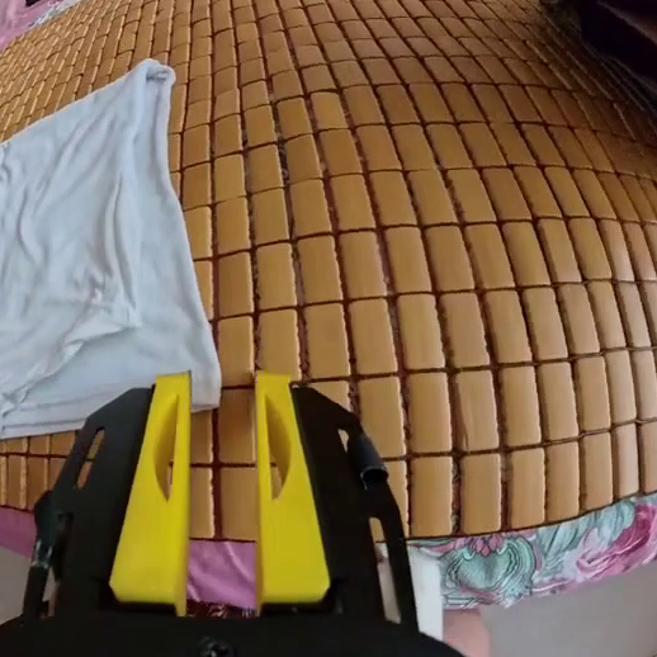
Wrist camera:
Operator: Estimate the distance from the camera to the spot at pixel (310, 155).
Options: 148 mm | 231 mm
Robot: 231 mm
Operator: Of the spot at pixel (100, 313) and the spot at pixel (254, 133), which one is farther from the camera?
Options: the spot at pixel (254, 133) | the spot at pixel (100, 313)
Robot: the spot at pixel (254, 133)
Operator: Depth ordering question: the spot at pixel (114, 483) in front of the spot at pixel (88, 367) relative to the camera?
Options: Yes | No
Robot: Yes
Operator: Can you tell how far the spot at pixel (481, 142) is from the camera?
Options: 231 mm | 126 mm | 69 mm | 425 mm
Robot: 231 mm
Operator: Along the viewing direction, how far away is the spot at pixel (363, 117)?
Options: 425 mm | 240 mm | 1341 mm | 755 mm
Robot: 240 mm
